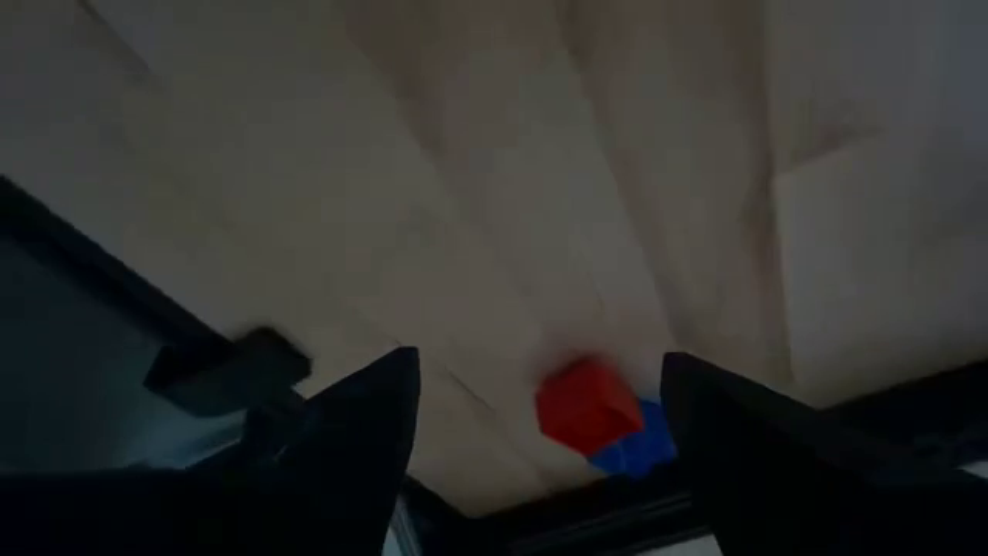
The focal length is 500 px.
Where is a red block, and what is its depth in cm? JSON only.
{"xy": [584, 403], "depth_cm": 20.2}
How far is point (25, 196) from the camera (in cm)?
14.0
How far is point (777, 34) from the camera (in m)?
0.129
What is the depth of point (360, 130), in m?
0.137
